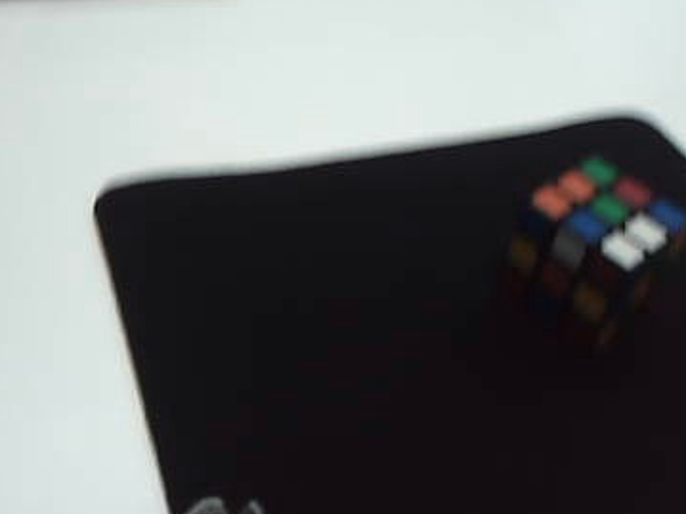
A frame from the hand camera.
Grasp planning: width of the cube seen at [593, 239] (centimeters)? Reply in plain English.
Just about 7.4 cm.
What distance is the cube seen at [593, 239] from the camera at (centimeters)? Reply in plain English.
About 38.6 cm.
